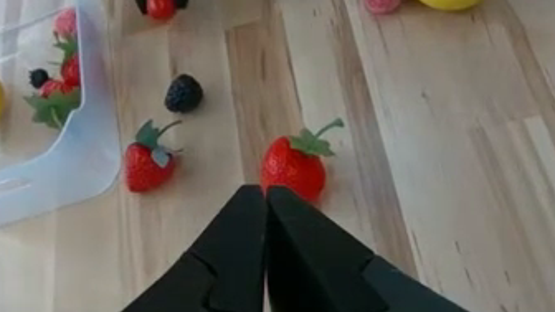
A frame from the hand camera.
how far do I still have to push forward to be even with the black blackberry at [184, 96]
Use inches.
About 9.4 in.
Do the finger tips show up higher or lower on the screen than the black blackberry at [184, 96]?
The finger tips are lower in the shot.
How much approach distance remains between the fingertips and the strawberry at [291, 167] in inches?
Around 6.7 in to go.
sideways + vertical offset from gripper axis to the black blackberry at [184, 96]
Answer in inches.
You'd move 1.5 in to the left and 1.9 in down.
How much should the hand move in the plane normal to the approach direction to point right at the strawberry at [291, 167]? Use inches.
To center the strawberry at [291, 167] on the tool axis, the gripper moves 1.0 in to the right and 2.7 in down.
